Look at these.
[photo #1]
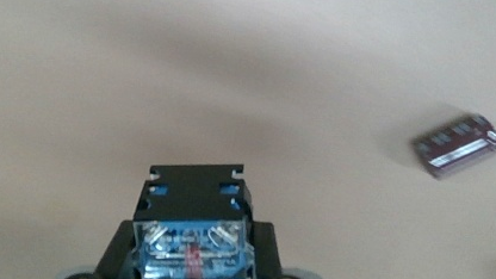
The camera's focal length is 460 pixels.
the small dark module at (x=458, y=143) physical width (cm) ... 4
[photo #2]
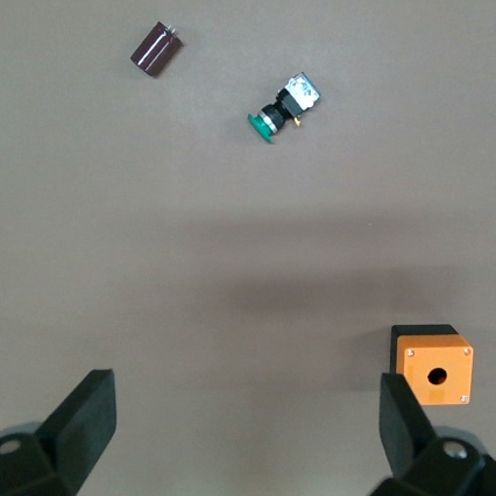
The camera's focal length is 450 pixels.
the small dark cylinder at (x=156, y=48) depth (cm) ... 48
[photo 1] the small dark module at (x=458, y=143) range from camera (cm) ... 33
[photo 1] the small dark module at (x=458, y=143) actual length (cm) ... 6
